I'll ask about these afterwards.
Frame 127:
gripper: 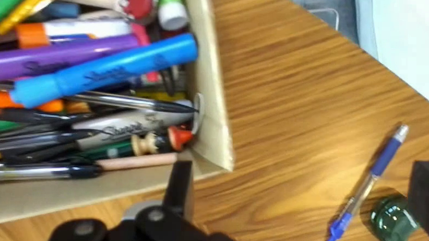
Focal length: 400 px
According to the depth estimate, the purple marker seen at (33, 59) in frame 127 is twenty-five centimetres from the camera.
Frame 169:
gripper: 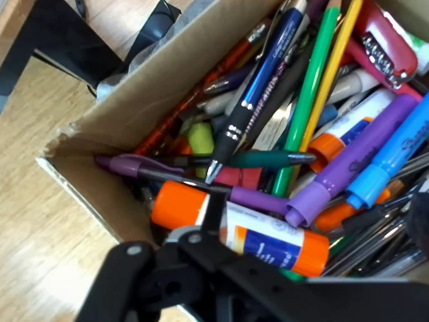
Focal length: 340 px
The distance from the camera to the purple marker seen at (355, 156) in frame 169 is twenty-one centimetres.
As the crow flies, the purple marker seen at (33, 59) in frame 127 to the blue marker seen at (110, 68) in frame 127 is five centimetres.
